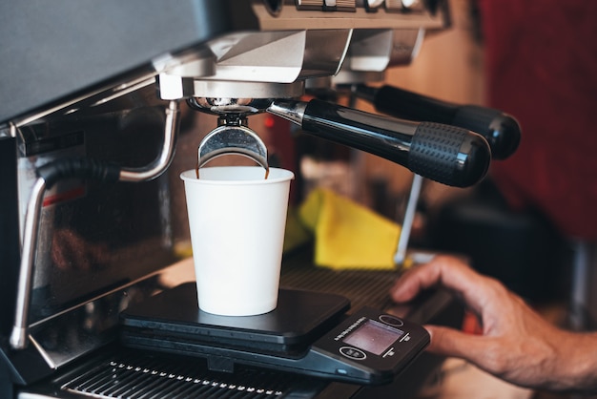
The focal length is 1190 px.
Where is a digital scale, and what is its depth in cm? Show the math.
Location: (278, 334)
Edges: (121, 320), (424, 346)
Apparent span = √((424 − 121)² + (346 − 320)²) = 304 px
Physical span ≈ 21.4 cm
Distance from the camera = focal length × physical span ÷ apparent span = 1190 × 21.4 ÷ 304 = 83.8 cm
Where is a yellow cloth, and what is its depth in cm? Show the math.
Location: (348, 233)
Edges: (300, 206), (393, 258)
Apparent span = √((393 − 300)² + (258 − 206)²) = 107 px
Physical span ≈ 10.4 cm
Distance from the camera = focal length × physical span ÷ apparent span = 1190 × 10.4 ÷ 107 = 115.7 cm
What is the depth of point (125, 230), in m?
0.931
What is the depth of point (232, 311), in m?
0.852
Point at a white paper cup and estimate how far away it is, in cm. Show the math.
Location: (237, 237)
Edges: (237, 166), (237, 315)
Apparent span = 315 − 166 = 149 px
Physical span ≈ 10.5 cm
Distance from the camera = focal length × physical span ÷ apparent span = 1190 × 10.5 ÷ 149 = 83.9 cm
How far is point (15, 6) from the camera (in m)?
0.755
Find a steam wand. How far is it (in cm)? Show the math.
Location: (88, 174)
Edges: (10, 342), (170, 101)
Apparent span = √((170 − 10)² + (342 − 101)²) = 289 px
Physical span ≈ 18.5 cm
Distance from the camera = focal length × physical span ÷ apparent span = 1190 × 18.5 ÷ 289 = 76.2 cm
